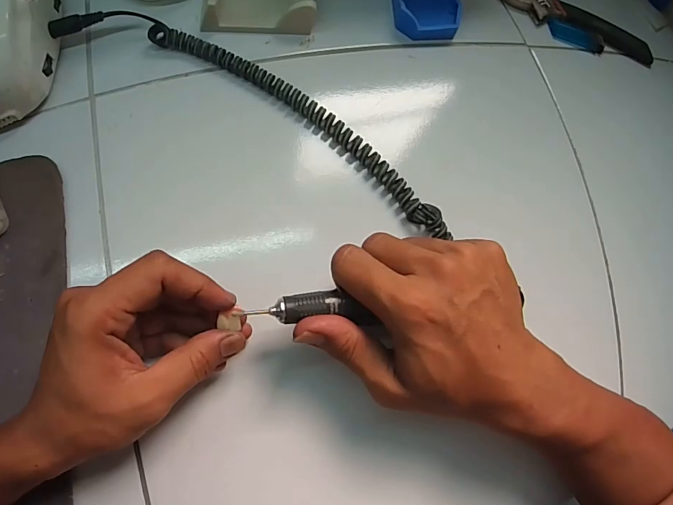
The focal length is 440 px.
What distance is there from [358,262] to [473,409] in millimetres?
106

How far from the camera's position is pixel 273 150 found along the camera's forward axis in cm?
30.4

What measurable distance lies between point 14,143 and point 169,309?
19.4cm

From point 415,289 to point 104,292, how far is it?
156 mm

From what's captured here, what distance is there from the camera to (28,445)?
0.180 m

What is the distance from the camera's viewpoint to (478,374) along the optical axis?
0.226m

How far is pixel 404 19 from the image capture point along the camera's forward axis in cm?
33.7

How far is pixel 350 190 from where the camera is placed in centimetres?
30.9

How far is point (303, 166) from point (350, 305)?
110 millimetres

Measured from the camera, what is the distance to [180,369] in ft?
0.714

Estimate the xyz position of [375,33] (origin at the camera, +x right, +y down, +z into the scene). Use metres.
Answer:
(0.043, -0.183, 0.344)

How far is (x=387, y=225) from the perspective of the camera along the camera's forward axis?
0.310 metres

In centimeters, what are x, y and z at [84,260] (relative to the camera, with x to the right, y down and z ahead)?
(-16.8, 0.5, 26.3)

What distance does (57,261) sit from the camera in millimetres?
258

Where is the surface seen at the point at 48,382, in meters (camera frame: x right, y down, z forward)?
(-0.146, 0.070, 0.188)

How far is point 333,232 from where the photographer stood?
12.02 inches
